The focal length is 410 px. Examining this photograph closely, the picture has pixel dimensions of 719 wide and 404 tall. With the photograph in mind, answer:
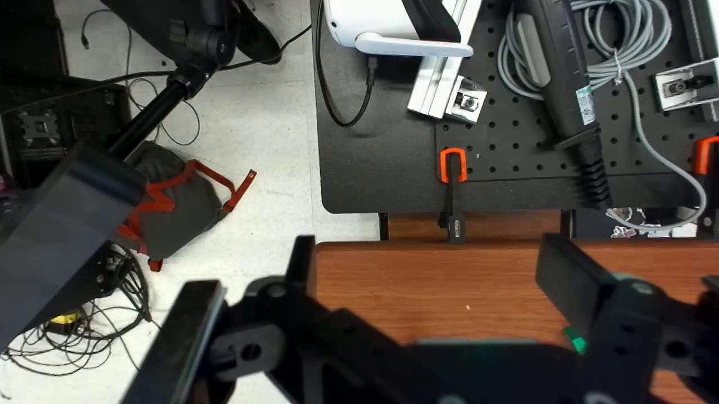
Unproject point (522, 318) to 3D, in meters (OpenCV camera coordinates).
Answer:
(0.197, 0.140, 0.497)

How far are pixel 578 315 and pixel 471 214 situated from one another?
1.491 feet

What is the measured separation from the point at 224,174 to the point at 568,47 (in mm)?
1156

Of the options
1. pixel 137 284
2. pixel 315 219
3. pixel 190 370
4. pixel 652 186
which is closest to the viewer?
pixel 190 370

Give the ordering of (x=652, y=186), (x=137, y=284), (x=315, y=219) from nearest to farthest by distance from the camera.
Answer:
(x=652, y=186) < (x=315, y=219) < (x=137, y=284)

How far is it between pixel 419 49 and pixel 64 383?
1.911 m

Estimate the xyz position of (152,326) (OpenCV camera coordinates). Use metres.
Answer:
(-0.744, 0.451, 1.489)

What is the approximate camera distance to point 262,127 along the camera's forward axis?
1.312 m

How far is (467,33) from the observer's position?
1.381ft

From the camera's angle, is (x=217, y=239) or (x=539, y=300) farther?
(x=217, y=239)

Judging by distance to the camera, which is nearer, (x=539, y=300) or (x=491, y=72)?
(x=491, y=72)

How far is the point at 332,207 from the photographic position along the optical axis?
52.0 centimetres

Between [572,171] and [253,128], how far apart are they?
1.051m

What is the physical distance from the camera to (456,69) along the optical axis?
1.452 feet

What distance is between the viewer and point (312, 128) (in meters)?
1.295

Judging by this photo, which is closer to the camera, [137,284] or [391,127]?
[391,127]

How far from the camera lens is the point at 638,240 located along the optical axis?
0.476 metres

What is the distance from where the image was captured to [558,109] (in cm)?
41.7

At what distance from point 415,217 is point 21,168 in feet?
3.354

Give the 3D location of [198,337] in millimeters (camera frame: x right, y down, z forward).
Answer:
(-36, 31, 93)

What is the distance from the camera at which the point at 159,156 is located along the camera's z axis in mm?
1169

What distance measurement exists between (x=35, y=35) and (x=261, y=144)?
0.777 metres

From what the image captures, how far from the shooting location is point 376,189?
1.657 ft
